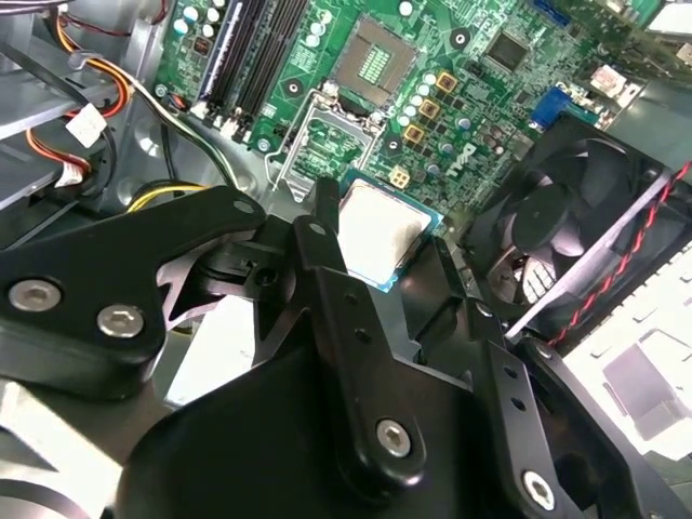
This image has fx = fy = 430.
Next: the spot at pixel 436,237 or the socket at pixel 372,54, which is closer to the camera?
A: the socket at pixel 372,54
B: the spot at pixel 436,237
B

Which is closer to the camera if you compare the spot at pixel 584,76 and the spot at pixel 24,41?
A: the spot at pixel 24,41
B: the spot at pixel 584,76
A

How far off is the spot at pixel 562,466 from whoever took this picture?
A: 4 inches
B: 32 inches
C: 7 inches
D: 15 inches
A

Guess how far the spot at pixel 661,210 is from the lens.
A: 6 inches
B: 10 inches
A

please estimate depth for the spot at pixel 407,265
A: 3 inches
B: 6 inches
B

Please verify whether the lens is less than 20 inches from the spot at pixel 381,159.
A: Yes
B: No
A

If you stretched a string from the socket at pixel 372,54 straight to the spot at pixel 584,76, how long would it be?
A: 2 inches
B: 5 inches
B

